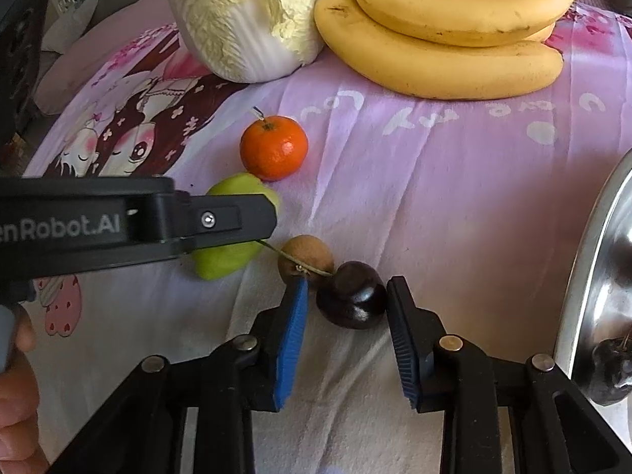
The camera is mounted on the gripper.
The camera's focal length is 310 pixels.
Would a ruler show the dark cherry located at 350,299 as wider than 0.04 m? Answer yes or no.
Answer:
no
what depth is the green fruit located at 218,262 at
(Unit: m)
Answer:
about 0.131 m
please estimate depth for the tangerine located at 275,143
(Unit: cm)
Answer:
about 15.4 cm
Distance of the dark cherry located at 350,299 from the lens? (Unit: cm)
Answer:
about 11.2 cm
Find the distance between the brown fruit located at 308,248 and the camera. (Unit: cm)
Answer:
about 13.0 cm
